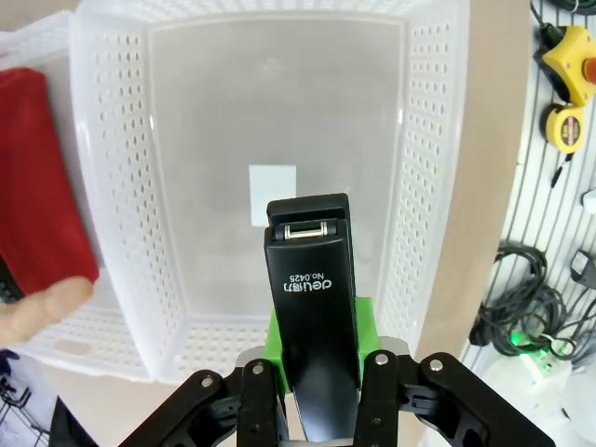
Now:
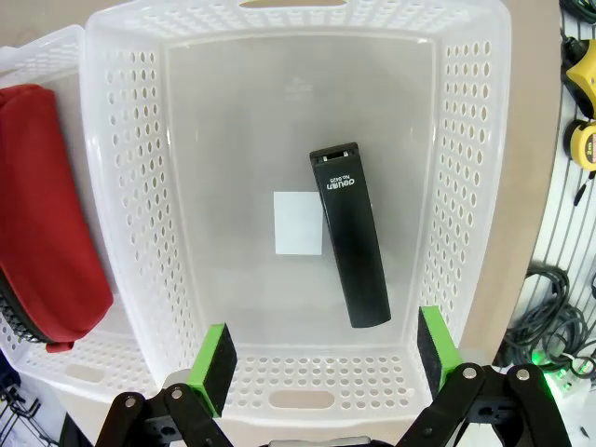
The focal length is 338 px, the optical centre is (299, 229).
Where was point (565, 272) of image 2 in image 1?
[543, 253]
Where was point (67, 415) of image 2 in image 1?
[58, 400]
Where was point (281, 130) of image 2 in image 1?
[256, 108]
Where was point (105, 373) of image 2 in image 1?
[92, 347]
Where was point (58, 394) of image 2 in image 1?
[47, 374]
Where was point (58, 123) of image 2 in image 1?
[47, 104]
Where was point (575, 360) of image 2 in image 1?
[554, 342]
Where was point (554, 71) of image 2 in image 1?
[524, 53]
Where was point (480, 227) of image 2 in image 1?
[442, 196]
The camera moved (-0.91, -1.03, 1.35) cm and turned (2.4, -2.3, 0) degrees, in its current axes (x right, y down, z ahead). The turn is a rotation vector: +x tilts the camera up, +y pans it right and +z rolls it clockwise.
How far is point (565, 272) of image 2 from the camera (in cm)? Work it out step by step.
Same point in image 1: (543, 253)
Lens distortion: too large to triangulate
Depth by eye ~ 40.9 cm
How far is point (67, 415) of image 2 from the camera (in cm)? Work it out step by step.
Same point in image 1: (58, 400)
Lens distortion: too large to triangulate
Depth by eye ~ 113.6 cm
